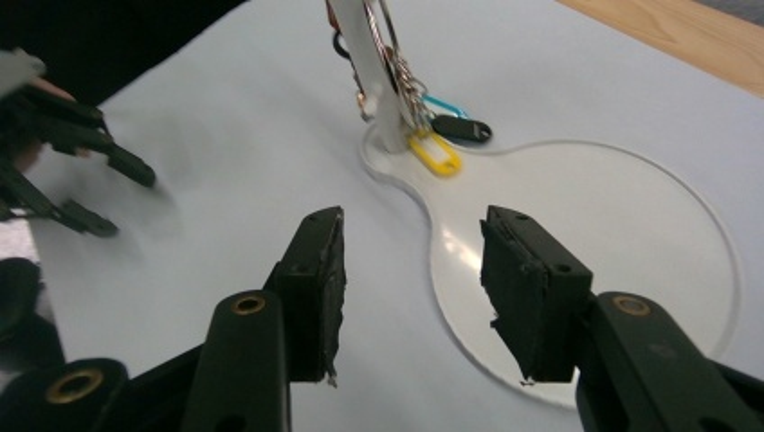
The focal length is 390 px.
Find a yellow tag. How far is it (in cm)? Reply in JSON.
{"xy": [431, 148], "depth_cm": 29.1}
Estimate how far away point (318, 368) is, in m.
0.078
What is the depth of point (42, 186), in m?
0.399
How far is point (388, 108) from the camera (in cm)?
25.6
